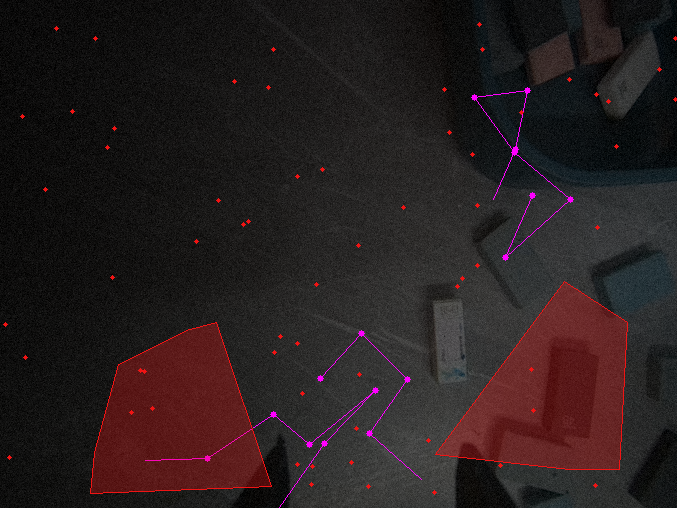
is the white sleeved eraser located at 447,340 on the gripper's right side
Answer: Yes
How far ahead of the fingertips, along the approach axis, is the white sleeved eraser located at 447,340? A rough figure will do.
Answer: The approach-axis offset between the TCP and the white sleeved eraser located at 447,340 is 10 centimeters.
